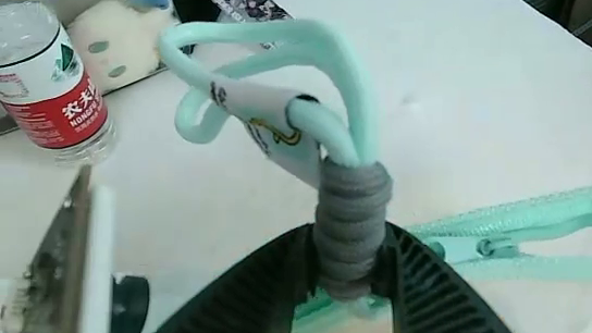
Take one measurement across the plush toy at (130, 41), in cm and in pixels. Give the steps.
Actual size ≈ 7.6 cm
Opposite edges: (112, 0), (145, 76)
Size in pixels = √((145 − 112)² + (76 − 0)²) = 83 px
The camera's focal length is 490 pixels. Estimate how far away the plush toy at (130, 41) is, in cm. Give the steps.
Distance from the camera = focal length × actual size / size in pixels = 490 × 7.6 / 83 = 44.9 cm
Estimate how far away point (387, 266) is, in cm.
12.1
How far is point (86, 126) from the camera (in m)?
0.393
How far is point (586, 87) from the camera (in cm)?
48.1
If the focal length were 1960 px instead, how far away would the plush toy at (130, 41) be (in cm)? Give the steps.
Distance from the camera = focal length × actual size / size in pixels = 1960 × 7.6 / 83 = 179.5 cm
